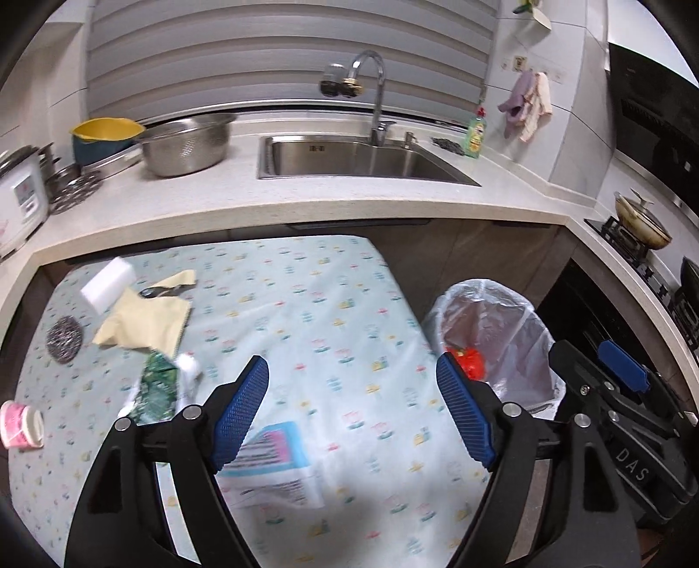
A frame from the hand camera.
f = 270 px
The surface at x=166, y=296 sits 294 mm from the camera.
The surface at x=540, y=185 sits 767 mm from the camera.
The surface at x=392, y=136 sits 919 mm from the camera.
